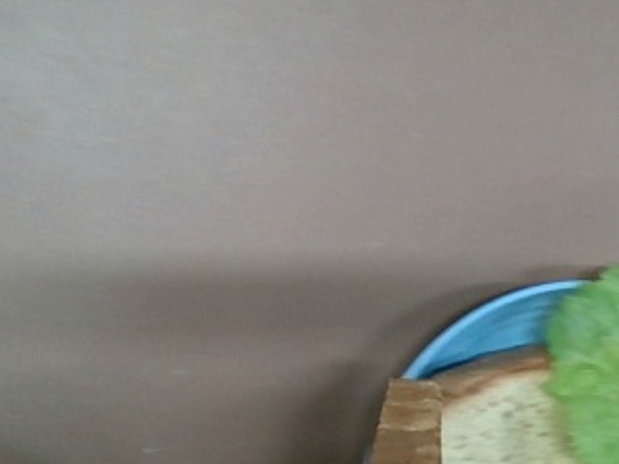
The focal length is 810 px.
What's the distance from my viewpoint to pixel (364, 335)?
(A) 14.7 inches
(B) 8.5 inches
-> A
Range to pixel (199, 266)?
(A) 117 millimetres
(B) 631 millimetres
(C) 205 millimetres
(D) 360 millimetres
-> D
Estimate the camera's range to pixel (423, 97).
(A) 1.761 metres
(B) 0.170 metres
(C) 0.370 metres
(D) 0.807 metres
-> C
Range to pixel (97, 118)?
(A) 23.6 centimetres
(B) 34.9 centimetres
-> B
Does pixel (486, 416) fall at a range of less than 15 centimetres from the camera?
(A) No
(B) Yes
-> A
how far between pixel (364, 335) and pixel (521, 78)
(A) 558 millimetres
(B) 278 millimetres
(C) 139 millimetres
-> C
